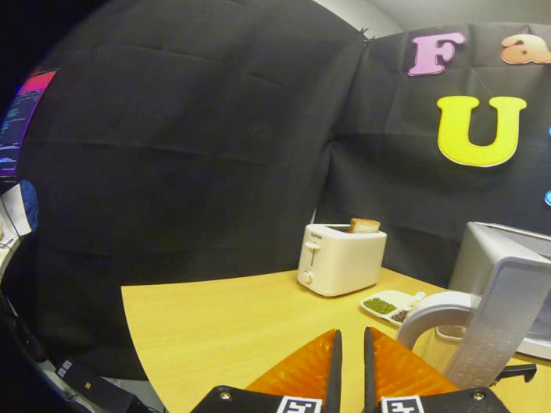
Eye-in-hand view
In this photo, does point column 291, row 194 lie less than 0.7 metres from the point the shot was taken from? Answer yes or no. No
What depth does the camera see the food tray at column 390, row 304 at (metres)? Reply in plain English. Approximately 0.468 metres.
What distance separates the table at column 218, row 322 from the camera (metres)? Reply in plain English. Roughly 0.385 metres.
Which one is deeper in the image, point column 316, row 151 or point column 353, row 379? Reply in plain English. Point column 316, row 151 is the farther one.
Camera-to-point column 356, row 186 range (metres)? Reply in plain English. 0.968 metres, roughly.
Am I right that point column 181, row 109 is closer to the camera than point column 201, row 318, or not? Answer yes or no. No
